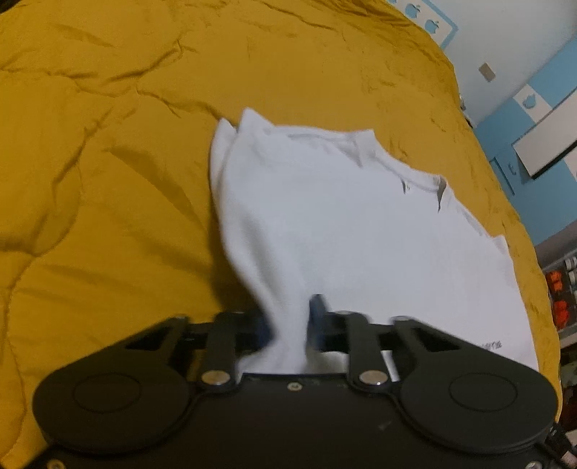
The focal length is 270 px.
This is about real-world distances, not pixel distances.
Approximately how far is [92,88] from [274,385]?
250 millimetres

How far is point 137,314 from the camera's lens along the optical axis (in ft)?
0.383

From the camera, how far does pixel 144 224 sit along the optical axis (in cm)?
13.9

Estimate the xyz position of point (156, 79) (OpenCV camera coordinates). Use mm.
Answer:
(-128, -146, 194)

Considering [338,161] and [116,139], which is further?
[338,161]

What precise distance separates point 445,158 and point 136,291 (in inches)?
20.94

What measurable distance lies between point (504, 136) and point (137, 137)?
7.406ft

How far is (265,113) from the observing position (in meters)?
0.240

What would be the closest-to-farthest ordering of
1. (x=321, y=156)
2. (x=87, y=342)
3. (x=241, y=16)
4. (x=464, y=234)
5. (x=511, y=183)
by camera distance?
(x=87, y=342)
(x=321, y=156)
(x=464, y=234)
(x=241, y=16)
(x=511, y=183)

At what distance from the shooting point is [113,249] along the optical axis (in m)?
0.123

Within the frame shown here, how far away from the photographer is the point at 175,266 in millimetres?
139

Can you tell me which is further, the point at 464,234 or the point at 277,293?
the point at 464,234

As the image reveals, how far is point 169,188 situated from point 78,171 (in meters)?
0.066

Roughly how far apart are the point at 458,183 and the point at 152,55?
506 mm

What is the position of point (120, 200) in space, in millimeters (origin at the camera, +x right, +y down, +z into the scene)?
(-105, -22, 136)

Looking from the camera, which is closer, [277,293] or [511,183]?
[277,293]

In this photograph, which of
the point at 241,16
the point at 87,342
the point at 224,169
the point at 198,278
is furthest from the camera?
the point at 241,16

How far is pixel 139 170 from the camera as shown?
151 millimetres

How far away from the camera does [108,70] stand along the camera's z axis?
0.167 m

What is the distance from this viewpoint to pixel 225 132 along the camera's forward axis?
197 millimetres

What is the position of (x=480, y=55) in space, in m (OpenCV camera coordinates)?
(1.305, -1.281, 1.228)

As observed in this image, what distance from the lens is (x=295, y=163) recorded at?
20.5cm

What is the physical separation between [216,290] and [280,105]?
8.07 inches
